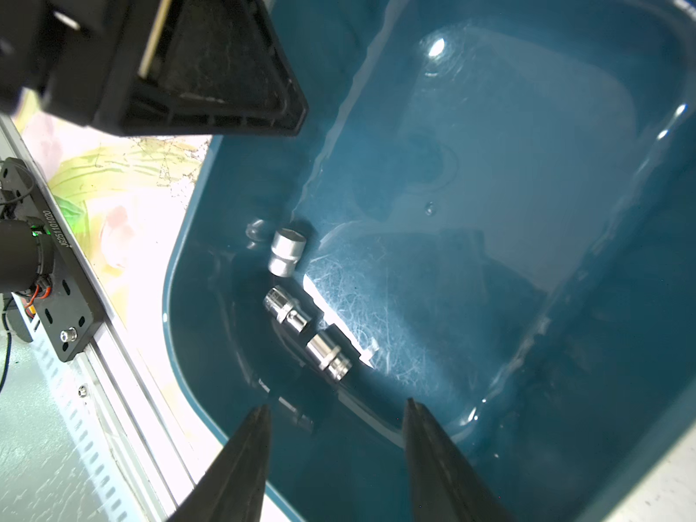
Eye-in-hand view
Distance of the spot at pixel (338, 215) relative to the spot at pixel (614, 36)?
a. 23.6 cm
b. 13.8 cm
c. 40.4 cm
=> b. 13.8 cm
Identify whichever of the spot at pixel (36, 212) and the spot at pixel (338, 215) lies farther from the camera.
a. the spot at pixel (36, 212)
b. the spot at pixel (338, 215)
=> a. the spot at pixel (36, 212)
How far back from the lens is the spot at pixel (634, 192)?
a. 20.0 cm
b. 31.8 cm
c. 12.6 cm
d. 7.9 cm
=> c. 12.6 cm
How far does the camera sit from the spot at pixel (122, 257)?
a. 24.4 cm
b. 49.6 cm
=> a. 24.4 cm
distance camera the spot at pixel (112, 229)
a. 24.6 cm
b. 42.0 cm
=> a. 24.6 cm
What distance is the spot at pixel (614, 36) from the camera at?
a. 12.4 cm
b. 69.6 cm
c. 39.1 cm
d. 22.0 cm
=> a. 12.4 cm
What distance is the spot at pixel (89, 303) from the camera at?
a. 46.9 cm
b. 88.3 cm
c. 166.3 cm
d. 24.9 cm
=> d. 24.9 cm
